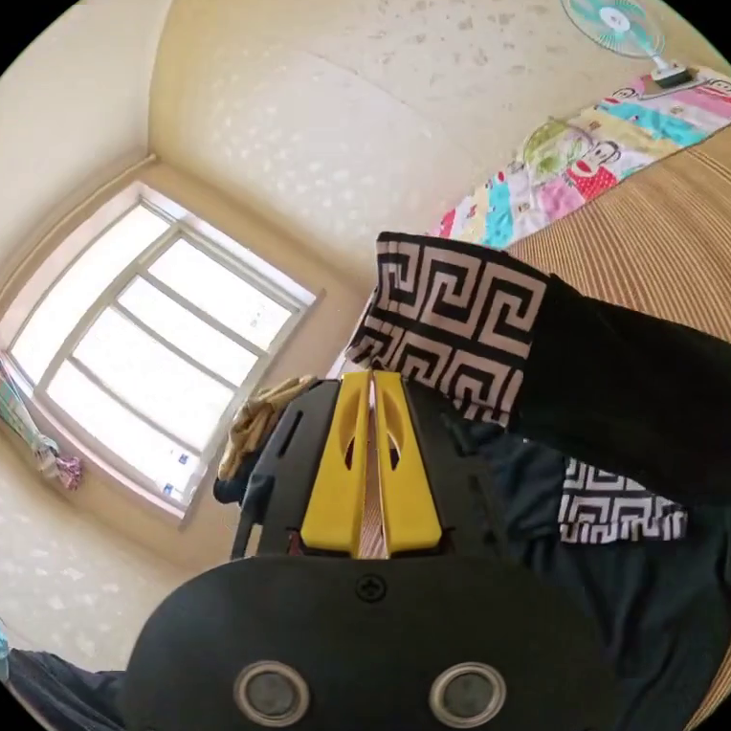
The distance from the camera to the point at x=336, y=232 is 1.79 m.
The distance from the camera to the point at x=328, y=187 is 1.50 m.
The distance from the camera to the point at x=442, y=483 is 0.07 m.
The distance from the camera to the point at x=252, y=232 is 1.90 m.
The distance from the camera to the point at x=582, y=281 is 0.36 m.
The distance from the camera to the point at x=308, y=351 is 1.90 m.
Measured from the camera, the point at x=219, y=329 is 1.83 m away.
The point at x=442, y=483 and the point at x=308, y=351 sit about 1.88 m from each other.
